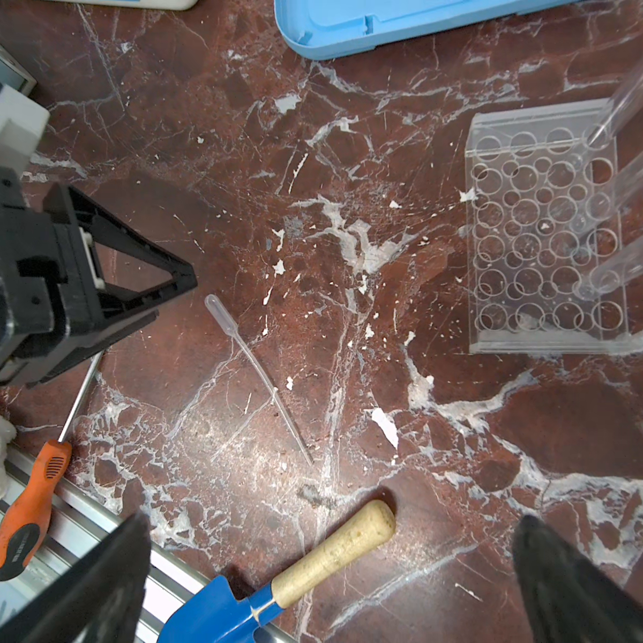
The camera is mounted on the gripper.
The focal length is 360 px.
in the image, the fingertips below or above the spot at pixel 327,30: below
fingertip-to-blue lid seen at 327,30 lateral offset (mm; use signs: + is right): 5
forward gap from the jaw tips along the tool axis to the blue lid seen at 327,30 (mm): 284
